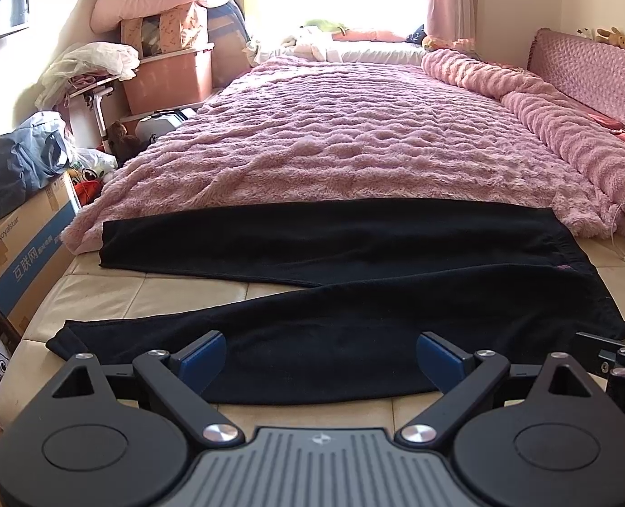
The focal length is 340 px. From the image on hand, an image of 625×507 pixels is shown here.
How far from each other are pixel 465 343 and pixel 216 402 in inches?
12.75

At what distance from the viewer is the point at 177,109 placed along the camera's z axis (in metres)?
1.697

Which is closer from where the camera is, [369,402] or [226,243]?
[369,402]

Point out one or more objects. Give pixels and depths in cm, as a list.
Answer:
- pink fleece blanket (342,134): 80.0 cm
- bare cream tufted mattress (107,293): 50.9 cm

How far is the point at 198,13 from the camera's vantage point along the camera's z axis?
1.554m

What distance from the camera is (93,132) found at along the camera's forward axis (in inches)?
58.23

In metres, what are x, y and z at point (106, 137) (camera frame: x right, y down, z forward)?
(-1.121, -0.629, 1.502)

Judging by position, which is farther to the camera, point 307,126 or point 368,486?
point 307,126

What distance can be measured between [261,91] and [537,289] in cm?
140.8

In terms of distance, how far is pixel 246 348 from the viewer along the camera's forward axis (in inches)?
16.53

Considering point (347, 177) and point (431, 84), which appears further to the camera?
point (431, 84)

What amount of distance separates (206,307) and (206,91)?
6.200 ft

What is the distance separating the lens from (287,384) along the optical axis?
1.230 ft

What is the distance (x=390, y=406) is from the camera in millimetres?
348

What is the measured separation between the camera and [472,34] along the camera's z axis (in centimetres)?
184.8

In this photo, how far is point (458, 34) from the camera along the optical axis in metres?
1.867

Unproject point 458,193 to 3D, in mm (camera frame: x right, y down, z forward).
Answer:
(288, -119, 614)

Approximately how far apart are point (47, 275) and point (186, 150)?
906mm
